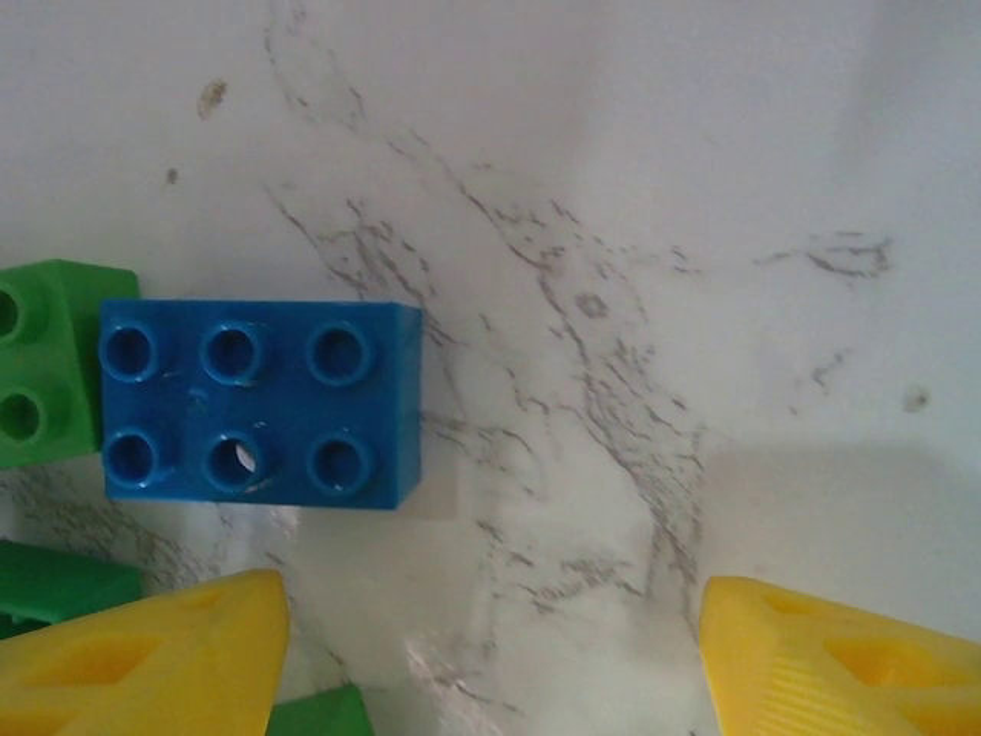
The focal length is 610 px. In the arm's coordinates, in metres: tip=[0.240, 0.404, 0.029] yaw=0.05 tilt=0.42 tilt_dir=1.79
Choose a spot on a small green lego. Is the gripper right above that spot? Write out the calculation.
Small green lego: pixel (334, 712)
Spot straight below the gripper: (501, 569)
Error right in the picture ≈ -0.030 m
Error up in the picture ≈ -0.026 m
Picture right, in the arm's axes = (cos(yaw), sin(yaw)) = (cos(0.05), sin(0.05)) = (0.999, 0.050)
Picture up, in the arm's axes = (-sin(yaw), cos(yaw)) = (-0.050, 0.999)
Move = error right × picture right + error up × picture up = -0.030 × (0.999, 0.050) + (-0.026) × (-0.050, 0.999) = (-0.029, -0.027) m
Goal = tip + move = (0.240, 0.404) + (-0.029, -0.027) = (0.211, 0.377) m
Distance to move = √((-0.029)² + (-0.027)²) = 0.040 m
Lined up (within 0.02 m)? 0.040 ≥ 0.02, so no
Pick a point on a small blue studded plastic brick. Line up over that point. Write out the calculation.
Small blue studded plastic brick: pixel (242, 402)
Spot straight below the gripper: (501, 569)
Error right in the picture ≈ -0.037 m
Error up in the picture ≈ 0.032 m
Picture right, in the arm's axes = (cos(yaw), sin(yaw)) = (cos(0.05), sin(0.05)) = (0.999, 0.050)
Picture up, in the arm's axes = (-sin(yaw), cos(yaw)) = (-0.050, 0.999)
Move = error right × picture right + error up × picture up = -0.037 × (0.999, 0.050) + 0.032 × (-0.050, 0.999) = (-0.039, 0.030) m
Goal = tip + move = (0.240, 0.404) + (-0.039, 0.030) = (0.201, 0.434) m
Distance to move = √((-0.039)² + 0.030²) = 0.049 m
Lined up to begin with (within 0.02 m)? 0.049 ≥ 0.02, so no
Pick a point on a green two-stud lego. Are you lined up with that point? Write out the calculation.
Green two-stud lego: pixel (52, 298)
Spot straight below the gripper: (501, 569)
Error right in the picture ≈ -0.069 m
Error up in the picture ≈ 0.047 m
Picture right, in the arm's axes = (cos(yaw), sin(yaw)) = (cos(0.05), sin(0.05)) = (0.999, 0.050)
Picture up, in the arm's axes = (-sin(yaw), cos(yaw)) = (-0.050, 0.999)
Move = error right × picture right + error up × picture up = -0.069 × (0.999, 0.050) + 0.047 × (-0.050, 0.999) = (-0.071, 0.044) m
Goal = tip + move = (0.240, 0.404) + (-0.071, 0.044) = (0.169, 0.448) m
Distance to move = √((-0.071)² + 0.044²) = 0.084 m
Lined up (within 0.02 m)? 0.084 ≥ 0.02, so no
